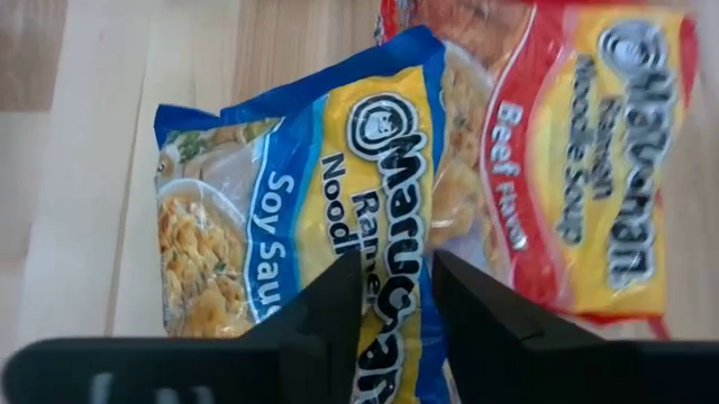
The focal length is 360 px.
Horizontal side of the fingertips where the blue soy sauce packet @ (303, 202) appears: left
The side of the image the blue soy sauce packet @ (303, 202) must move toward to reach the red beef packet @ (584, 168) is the right.
